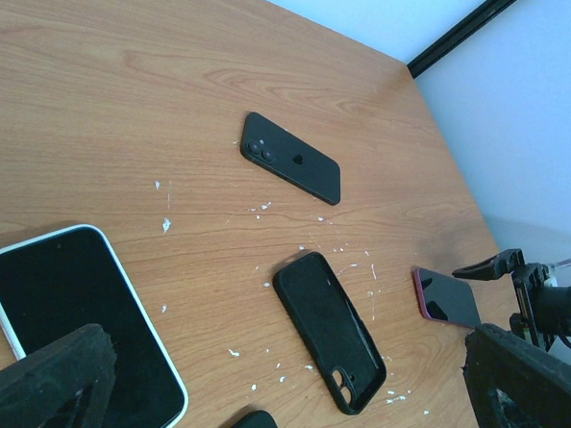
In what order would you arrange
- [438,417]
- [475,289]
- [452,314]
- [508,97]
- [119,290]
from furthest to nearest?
[508,97] → [475,289] → [452,314] → [438,417] → [119,290]

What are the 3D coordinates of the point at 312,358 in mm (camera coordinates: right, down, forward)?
(26, 136, 355)

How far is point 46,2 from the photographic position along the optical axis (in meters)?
0.337

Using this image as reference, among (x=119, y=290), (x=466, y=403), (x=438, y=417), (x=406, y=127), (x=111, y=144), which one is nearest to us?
(x=119, y=290)

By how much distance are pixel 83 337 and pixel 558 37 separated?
3.022 feet

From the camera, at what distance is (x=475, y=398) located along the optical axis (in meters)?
0.090

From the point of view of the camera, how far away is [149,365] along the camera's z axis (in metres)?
0.254

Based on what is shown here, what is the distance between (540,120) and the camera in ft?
2.403

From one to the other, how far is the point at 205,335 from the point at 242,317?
39 millimetres

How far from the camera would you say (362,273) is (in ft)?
1.495

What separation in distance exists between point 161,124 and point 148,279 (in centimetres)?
15.5

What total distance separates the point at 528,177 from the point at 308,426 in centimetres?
68.2

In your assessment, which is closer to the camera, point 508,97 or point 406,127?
point 406,127

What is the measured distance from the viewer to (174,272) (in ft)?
1.003

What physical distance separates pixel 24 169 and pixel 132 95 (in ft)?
0.412

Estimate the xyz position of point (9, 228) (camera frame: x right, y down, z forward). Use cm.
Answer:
(-18.3, 1.0, 24.6)

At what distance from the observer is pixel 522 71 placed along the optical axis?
0.755m

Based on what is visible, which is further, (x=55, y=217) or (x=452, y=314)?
(x=452, y=314)

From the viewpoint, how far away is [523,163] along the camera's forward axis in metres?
0.755

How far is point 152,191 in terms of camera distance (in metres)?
0.325

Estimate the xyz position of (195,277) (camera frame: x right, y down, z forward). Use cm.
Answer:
(-7.5, 5.3, 31.6)

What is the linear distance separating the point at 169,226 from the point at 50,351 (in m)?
0.251

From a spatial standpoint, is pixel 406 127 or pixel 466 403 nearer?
pixel 466 403
